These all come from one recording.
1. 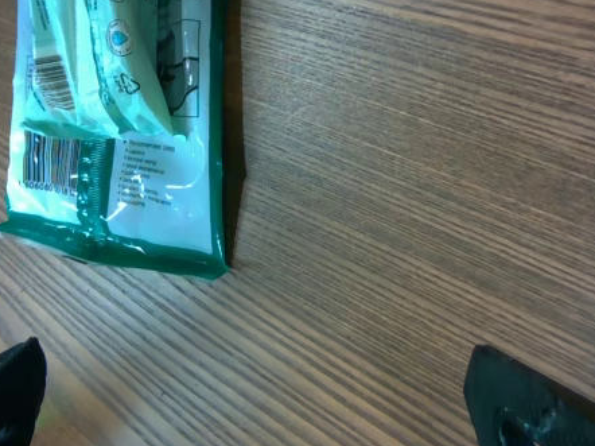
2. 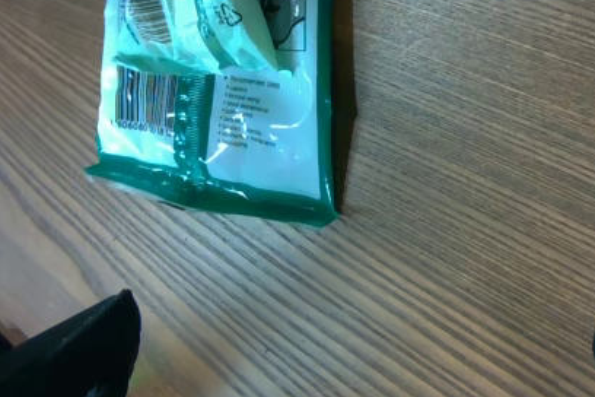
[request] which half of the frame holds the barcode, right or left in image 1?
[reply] left
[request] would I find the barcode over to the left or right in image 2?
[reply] left
